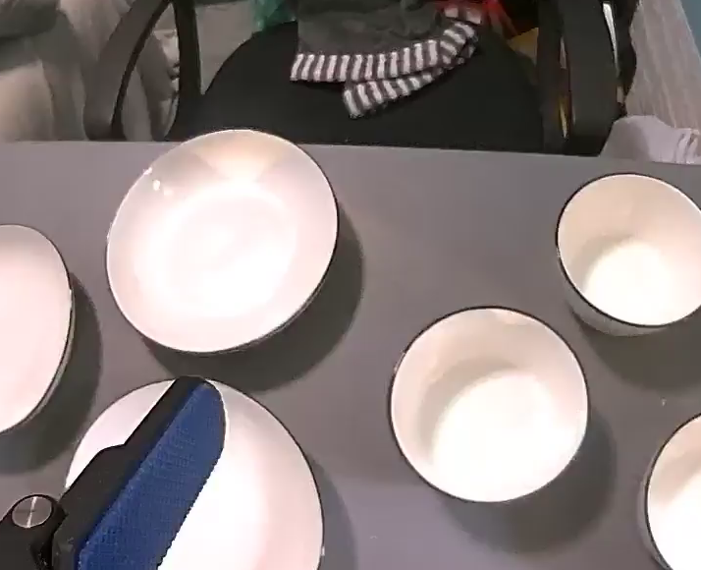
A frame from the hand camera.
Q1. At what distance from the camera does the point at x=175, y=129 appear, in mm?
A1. 788 mm

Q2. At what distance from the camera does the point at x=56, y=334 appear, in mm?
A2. 422 mm

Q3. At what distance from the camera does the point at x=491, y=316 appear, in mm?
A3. 340 mm

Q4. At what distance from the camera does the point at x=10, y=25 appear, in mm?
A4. 882 mm

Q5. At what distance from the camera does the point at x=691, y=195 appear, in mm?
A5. 413 mm

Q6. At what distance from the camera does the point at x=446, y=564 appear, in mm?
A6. 338 mm

